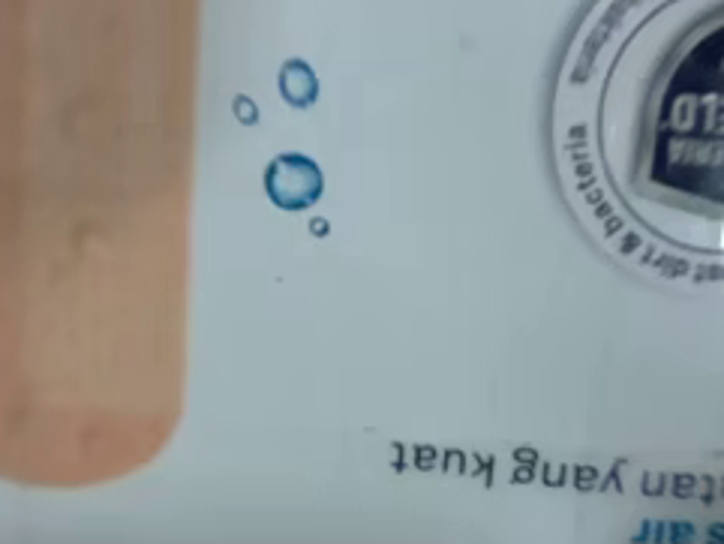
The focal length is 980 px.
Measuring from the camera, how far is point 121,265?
6.5 centimetres

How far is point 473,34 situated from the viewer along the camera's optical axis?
62 mm

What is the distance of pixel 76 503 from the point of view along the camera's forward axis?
6.8cm

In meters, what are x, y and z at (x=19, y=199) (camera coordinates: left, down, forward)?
(0.023, -0.005, 0.064)

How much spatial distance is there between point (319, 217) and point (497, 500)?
0.023 m

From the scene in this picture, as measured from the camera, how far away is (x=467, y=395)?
0.067m

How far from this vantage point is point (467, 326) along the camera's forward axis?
0.216ft

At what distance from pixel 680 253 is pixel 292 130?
27mm

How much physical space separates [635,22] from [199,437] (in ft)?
0.130

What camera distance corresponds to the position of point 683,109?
6.3cm

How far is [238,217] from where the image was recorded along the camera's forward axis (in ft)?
0.211

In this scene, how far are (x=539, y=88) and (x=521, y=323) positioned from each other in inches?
0.61

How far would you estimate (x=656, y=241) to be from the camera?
0.065 m

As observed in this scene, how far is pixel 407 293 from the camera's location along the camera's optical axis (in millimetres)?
65

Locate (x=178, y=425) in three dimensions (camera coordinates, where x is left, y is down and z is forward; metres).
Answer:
(0.013, 0.010, 0.067)

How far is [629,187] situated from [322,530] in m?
0.031

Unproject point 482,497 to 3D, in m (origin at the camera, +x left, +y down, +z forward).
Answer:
(-0.008, 0.015, 0.068)
